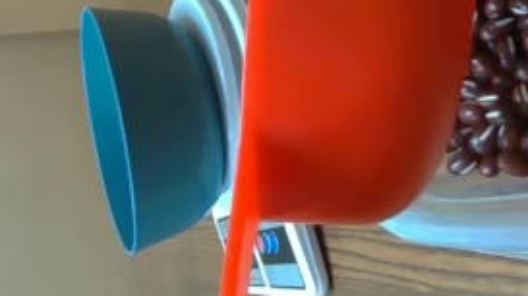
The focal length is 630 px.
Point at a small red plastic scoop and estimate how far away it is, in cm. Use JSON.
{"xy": [360, 2], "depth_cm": 8.4}
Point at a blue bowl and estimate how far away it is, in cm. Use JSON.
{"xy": [151, 89], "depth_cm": 35.9}
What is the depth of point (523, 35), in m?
0.15
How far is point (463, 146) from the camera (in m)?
0.17
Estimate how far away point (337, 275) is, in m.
0.37
